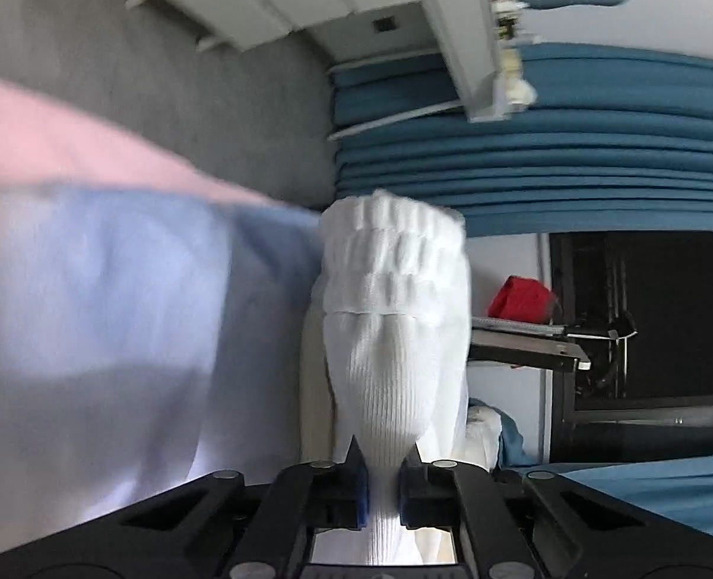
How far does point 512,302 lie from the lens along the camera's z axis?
1.630 metres

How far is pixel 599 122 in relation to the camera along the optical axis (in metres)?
1.640

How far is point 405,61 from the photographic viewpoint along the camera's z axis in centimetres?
184.6

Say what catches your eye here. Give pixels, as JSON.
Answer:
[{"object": "dark window", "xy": [688, 329]}]

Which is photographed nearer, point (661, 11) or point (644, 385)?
point (661, 11)

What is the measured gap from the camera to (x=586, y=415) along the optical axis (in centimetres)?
180.9

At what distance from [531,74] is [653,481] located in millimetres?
1862

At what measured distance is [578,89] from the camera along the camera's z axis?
1664mm

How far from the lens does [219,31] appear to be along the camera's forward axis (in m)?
1.049

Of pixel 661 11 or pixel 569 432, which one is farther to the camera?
pixel 569 432

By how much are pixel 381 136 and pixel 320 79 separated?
0.403 meters

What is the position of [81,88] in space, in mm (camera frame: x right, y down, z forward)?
(-619, -468, 789)

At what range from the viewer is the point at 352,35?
173.2cm

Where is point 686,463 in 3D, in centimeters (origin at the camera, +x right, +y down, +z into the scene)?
(138.4, 69.4, 137.9)

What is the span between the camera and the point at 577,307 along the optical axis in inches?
72.35

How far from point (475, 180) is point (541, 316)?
0.647m

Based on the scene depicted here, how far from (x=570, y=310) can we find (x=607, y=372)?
0.353 meters

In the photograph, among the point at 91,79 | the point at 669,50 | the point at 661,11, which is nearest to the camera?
the point at 91,79
